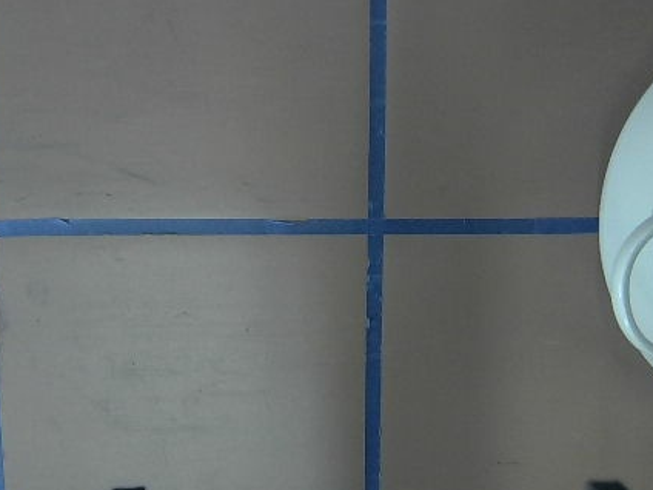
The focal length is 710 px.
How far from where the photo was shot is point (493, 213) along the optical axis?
0.437 m

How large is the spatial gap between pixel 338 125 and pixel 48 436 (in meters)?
0.267

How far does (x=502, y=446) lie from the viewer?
17.95 inches

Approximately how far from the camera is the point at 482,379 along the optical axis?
17.72 inches

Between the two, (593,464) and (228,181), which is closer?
(228,181)

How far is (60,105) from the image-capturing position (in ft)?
1.381

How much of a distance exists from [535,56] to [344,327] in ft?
0.654

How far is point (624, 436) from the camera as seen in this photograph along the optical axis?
457 mm

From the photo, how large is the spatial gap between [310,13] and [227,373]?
22.5 cm

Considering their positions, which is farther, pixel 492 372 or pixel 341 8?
pixel 492 372

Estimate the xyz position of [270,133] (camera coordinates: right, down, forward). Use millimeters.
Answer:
(-34, -67, 427)

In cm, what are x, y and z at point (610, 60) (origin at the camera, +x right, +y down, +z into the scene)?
(16.9, -11.0, 42.8)

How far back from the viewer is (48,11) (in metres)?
0.414

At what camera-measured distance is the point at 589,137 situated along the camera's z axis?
1.421 ft

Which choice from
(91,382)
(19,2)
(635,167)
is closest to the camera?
(635,167)

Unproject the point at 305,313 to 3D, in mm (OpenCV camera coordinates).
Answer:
(-13, 42, 442)

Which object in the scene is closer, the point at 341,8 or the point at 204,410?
the point at 341,8

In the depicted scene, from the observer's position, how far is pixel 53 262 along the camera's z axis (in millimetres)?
433

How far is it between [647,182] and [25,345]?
0.370 m

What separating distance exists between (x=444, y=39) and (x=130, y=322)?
0.842ft

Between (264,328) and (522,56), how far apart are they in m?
0.227

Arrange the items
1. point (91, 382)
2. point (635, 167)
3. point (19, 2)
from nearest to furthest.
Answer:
1. point (635, 167)
2. point (19, 2)
3. point (91, 382)

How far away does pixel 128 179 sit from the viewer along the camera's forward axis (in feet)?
1.403
